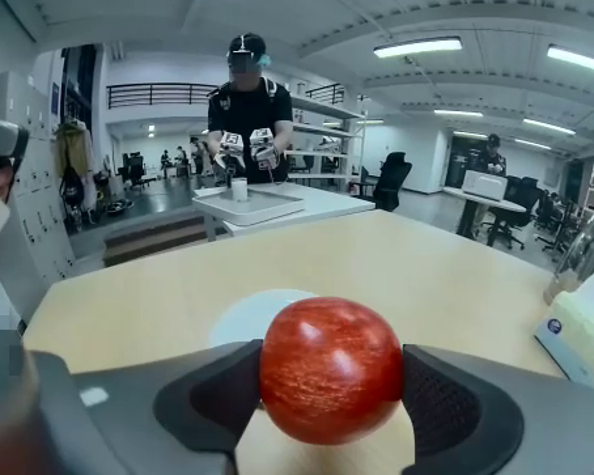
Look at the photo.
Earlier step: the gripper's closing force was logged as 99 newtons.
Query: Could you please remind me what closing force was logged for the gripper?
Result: The logged closing force was 99 newtons.
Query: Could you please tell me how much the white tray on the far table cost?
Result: Sorry, the photo can't show its price.
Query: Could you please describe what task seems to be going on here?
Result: The gripper seems to be picking up or placing a piece of fruit at a table with a white plate.
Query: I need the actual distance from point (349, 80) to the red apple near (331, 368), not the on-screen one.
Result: 4.77m.
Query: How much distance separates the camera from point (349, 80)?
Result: 3.38m.
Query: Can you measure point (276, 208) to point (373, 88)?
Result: 4.74m.
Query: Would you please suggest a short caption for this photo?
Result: Gripper holding a red apple above a table
